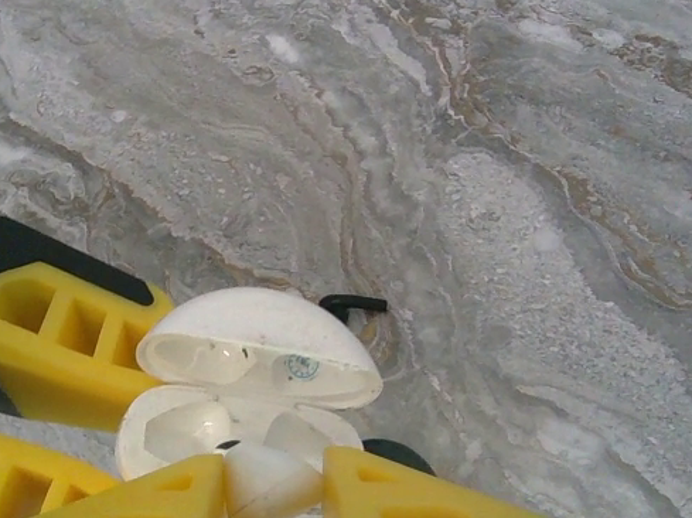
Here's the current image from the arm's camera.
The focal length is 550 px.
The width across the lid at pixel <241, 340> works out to 2.1 cm.
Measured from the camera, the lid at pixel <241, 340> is 9.9 cm away.
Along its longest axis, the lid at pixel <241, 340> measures 4.1 cm.
